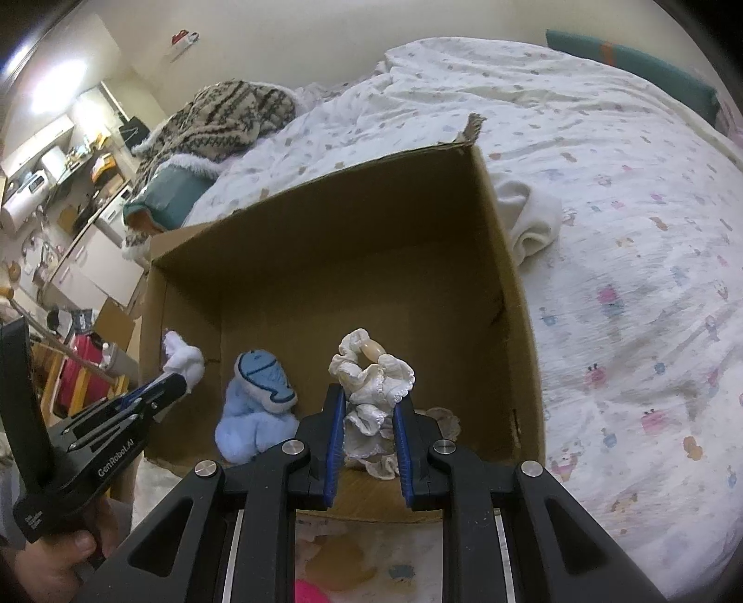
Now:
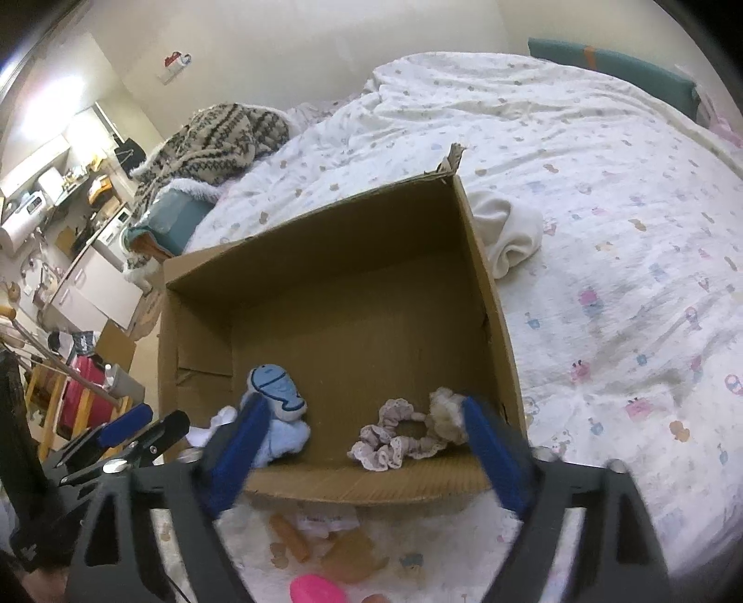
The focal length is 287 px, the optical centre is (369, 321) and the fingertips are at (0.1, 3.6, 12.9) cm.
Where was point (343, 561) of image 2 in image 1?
[329, 568]
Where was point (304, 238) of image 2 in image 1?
[301, 211]
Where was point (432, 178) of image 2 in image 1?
[447, 147]
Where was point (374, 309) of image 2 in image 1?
[375, 295]
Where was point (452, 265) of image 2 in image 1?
[462, 252]
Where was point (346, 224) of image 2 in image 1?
[349, 196]
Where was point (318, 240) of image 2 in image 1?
[317, 213]
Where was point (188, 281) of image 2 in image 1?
[175, 258]
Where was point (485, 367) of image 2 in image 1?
[494, 365]
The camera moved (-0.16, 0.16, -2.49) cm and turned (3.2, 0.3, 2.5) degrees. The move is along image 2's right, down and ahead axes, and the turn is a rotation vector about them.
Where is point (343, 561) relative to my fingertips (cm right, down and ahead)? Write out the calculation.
In image 1: (329, 568)
Lens distortion: too large to triangulate
Depth ≈ 16.3 cm
Right of the camera ≈ -2.0 cm
Down from the camera ≈ 18.6 cm
Offset = (right, down, depth) - fingertips = (-2.0, 18.6, 16.3) - (0.1, 3.6, 12.9) = (-2.1, 15.0, 3.4) cm
Between the fingers? no
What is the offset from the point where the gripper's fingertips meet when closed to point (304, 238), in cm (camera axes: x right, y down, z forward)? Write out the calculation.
In image 1: (301, 211)
Lens distortion: too large to triangulate
Depth ≈ 20.7 cm
Right of the camera ≈ -4.9 cm
Down from the camera ≈ -6.3 cm
Offset = (right, down, depth) - fingertips = (-4.9, -6.3, 20.7) - (0.1, 3.6, 12.9) = (-5.0, -9.9, 7.8) cm
Between the fingers? no
